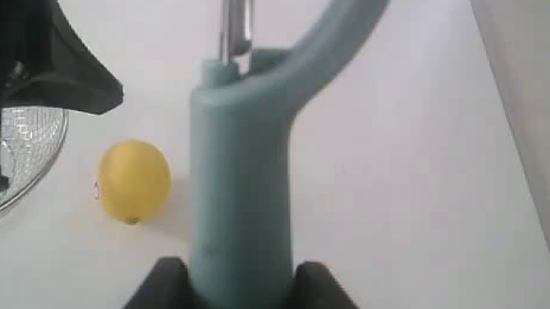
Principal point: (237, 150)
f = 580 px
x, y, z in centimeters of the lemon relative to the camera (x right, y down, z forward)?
(-7.7, 1.7, 42.9)

